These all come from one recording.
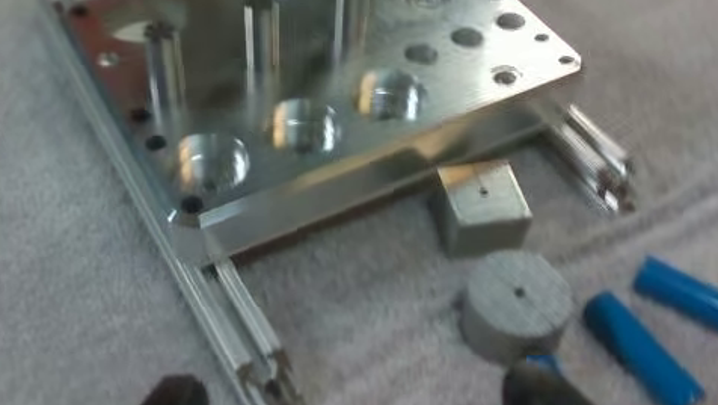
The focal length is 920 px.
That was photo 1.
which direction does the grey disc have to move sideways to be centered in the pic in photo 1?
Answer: Left
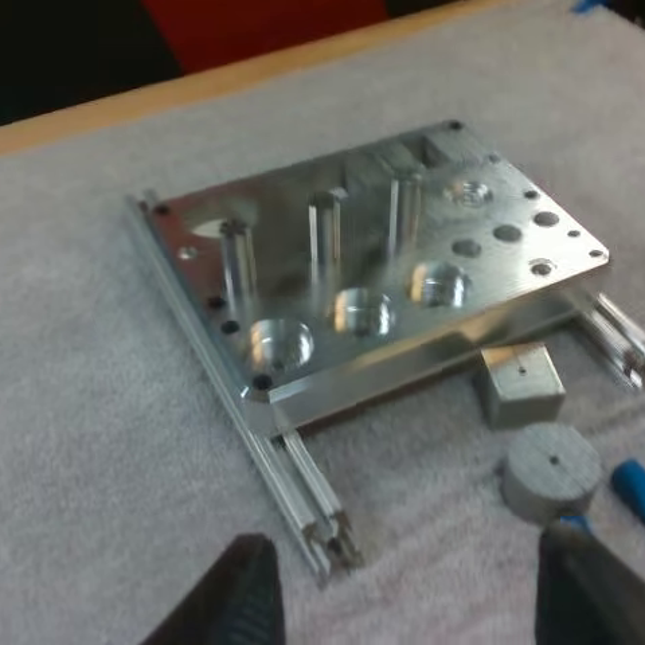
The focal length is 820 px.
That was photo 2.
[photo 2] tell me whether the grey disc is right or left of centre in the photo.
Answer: Right
